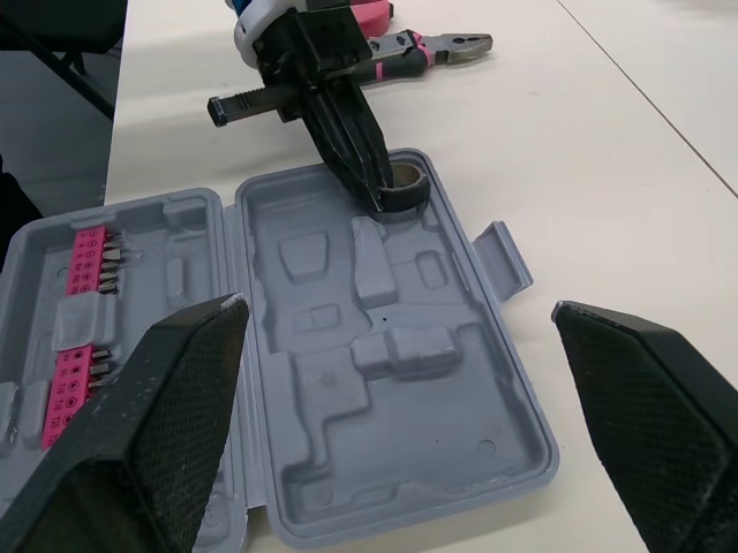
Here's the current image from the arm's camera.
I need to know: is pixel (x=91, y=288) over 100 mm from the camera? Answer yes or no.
Yes
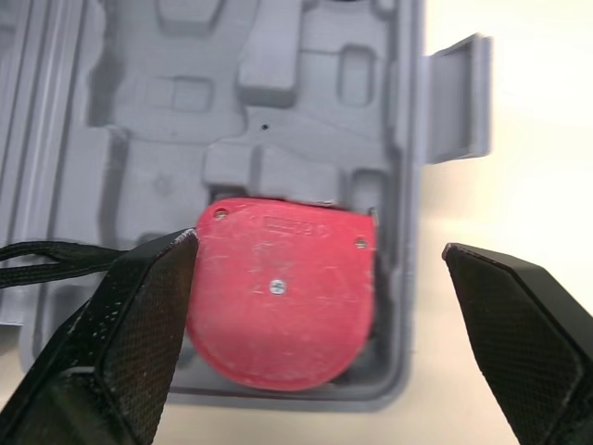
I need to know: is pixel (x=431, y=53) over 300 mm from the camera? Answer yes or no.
No
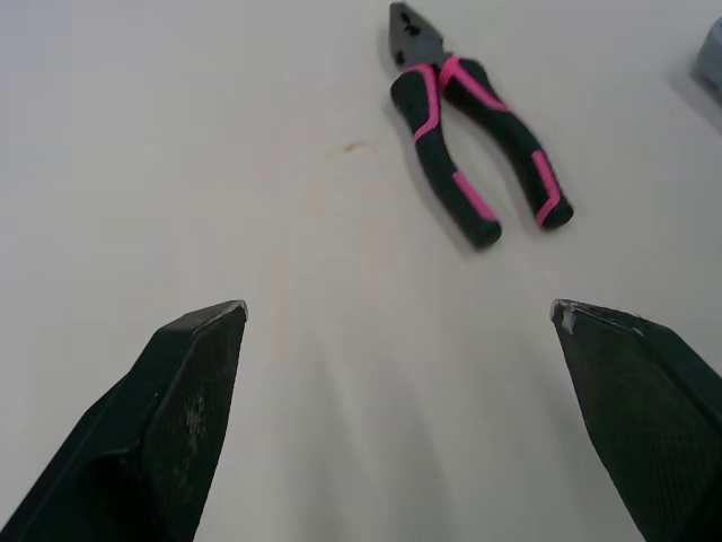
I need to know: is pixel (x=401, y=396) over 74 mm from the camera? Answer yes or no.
Yes
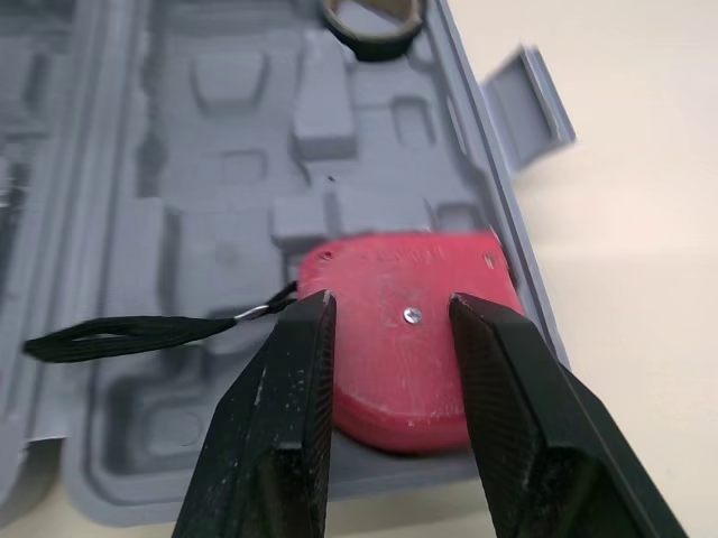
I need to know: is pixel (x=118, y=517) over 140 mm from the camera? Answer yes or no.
No
